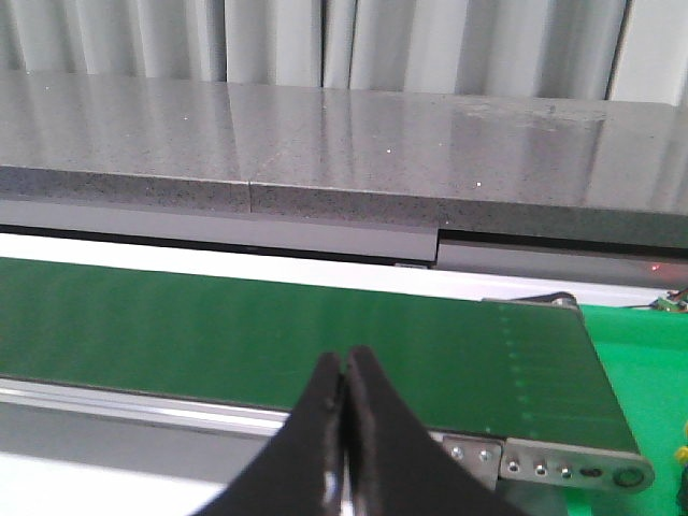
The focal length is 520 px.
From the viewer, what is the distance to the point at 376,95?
1114 mm

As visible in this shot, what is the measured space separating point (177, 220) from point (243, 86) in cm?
59.2

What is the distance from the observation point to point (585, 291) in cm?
58.6

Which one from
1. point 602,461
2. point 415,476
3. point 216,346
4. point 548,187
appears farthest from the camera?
point 548,187

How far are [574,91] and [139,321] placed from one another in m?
1.02

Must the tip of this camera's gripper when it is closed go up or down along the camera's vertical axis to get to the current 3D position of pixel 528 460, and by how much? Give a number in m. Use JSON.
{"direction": "down", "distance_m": 0.090}

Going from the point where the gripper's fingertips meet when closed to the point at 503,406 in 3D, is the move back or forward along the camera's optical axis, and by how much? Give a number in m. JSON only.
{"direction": "forward", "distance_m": 0.211}

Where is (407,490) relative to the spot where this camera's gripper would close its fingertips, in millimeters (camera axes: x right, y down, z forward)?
(7, -2, -52)

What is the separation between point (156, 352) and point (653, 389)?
399 mm

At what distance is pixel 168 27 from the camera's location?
1.18 meters

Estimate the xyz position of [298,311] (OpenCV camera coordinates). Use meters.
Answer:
(-0.040, 0.052, 0.422)

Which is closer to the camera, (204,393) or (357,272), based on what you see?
(204,393)

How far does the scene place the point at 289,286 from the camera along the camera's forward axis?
1.490 feet

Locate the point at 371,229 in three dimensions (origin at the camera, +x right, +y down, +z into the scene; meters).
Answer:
(0.028, -0.021, 0.624)

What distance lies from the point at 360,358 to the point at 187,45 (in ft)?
4.12

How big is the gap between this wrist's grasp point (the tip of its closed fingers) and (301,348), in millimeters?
269

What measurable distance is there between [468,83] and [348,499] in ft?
3.71

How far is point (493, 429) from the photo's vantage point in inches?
12.25

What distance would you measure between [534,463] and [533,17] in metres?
0.98

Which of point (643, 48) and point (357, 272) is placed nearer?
point (357, 272)

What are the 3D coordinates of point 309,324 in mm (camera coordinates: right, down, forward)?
(-30, 60, 407)

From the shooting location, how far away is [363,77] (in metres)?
1.14

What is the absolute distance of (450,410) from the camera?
32.5 cm

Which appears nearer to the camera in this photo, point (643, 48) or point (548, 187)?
point (548, 187)

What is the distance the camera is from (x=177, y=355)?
0.37 m

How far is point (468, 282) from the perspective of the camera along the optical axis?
603 mm

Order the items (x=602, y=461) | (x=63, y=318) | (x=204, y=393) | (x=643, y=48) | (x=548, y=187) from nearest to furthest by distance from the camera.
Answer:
(x=602, y=461) < (x=204, y=393) < (x=63, y=318) < (x=548, y=187) < (x=643, y=48)
